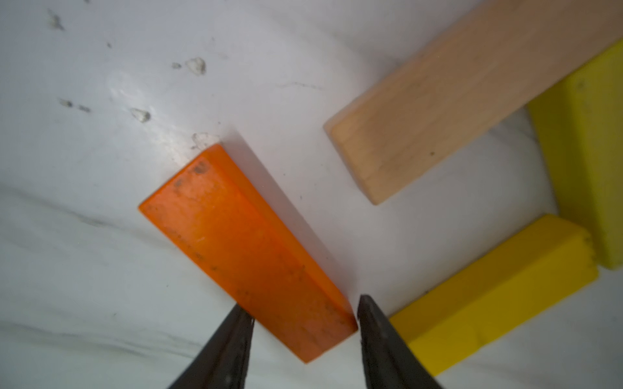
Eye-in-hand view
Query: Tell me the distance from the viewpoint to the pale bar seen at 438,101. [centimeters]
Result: Approximately 6.4 cm.
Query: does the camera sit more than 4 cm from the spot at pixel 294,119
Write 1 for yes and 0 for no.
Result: 1
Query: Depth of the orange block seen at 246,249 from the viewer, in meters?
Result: Estimated at 0.071 m.
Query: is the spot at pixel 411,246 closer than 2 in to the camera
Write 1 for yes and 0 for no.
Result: 0
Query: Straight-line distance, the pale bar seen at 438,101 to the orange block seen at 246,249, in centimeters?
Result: Roughly 7.3 cm in a straight line.
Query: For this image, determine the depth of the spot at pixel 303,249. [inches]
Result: Roughly 3.5 in from the viewpoint.
